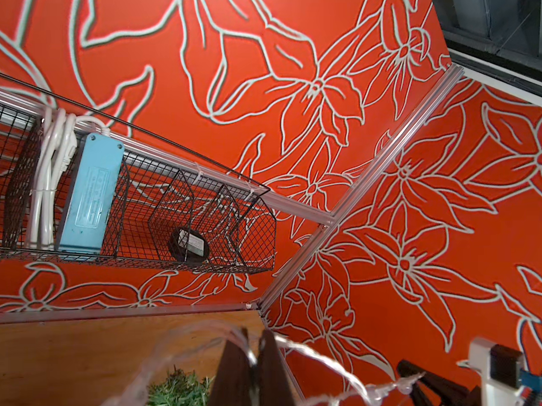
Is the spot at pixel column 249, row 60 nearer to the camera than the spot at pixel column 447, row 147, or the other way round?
It's the spot at pixel column 249, row 60.
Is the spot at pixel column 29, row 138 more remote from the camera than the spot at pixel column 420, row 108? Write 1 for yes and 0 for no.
0
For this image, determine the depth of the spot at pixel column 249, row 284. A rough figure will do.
Looks like 979 millimetres.
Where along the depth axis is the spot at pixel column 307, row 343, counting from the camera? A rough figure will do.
Somewhere near 971 millimetres.
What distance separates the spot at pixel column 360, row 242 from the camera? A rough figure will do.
917 millimetres, roughly.
